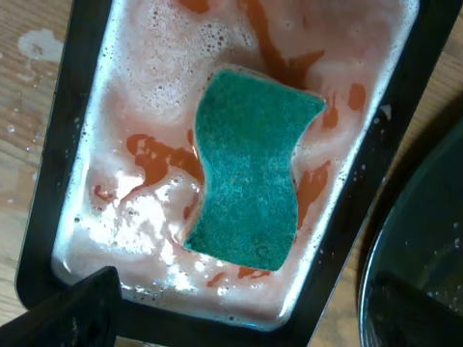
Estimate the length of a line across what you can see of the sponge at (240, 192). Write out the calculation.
Real size ~ 10.9 cm
Opposite edges: (225, 260), (268, 78)
Size in the image = sqrt((268 - 225)**2 + (260 - 78)**2) = 187 px
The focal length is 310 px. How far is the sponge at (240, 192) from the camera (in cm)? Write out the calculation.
Depth = focal length * real size / size in the image = 310 * 10.9 / 187 = 18.1 cm
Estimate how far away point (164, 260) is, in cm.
22.2
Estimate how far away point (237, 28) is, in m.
0.191
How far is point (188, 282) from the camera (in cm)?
22.8
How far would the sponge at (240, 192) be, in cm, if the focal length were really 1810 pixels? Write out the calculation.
Depth = focal length * real size / size in the image = 1810 * 10.9 / 187 = 105.5 cm
